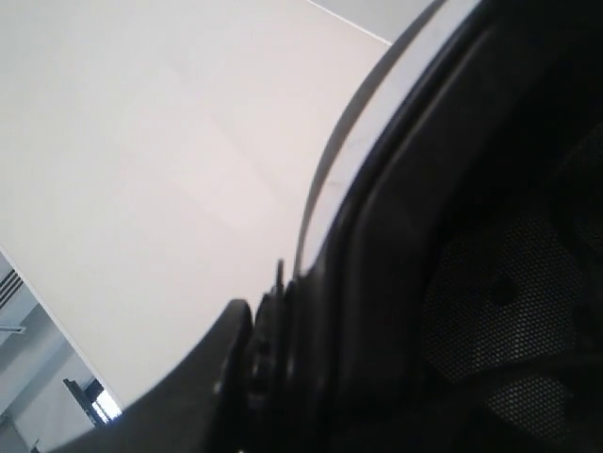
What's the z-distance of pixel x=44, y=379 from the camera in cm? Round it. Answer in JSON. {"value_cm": 255}
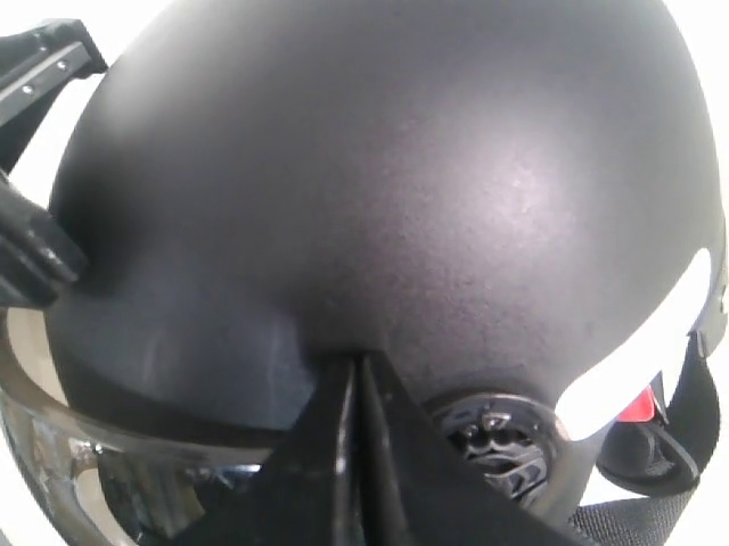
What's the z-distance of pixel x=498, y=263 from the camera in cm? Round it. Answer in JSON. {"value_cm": 12}
